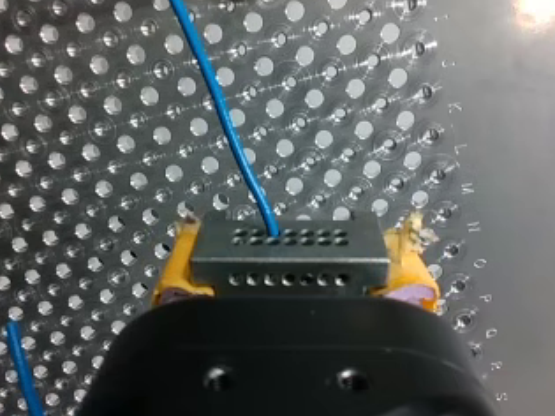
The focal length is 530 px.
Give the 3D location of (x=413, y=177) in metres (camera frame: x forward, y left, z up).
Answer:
(0.259, -0.067, 0.015)

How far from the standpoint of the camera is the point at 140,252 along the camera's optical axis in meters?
0.292

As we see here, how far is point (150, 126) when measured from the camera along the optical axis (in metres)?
0.271

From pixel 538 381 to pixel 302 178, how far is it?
0.167 m

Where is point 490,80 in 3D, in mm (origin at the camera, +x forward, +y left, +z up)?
(242, -98, 59)

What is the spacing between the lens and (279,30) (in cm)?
24.9

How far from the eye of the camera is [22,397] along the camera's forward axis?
0.334 m

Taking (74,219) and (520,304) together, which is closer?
(520,304)

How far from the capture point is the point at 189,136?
0.270 meters

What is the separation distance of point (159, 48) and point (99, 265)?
125mm

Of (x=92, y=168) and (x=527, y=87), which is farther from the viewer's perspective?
(x=92, y=168)

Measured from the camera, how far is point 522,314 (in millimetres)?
271

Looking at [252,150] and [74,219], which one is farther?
[74,219]

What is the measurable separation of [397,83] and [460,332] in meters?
0.135

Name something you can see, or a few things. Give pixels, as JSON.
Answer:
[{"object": "connector", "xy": [286, 247]}, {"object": "blue cable", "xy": [228, 127]}]

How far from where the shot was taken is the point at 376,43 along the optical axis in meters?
0.244

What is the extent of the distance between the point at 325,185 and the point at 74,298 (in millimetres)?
161

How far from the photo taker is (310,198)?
270mm
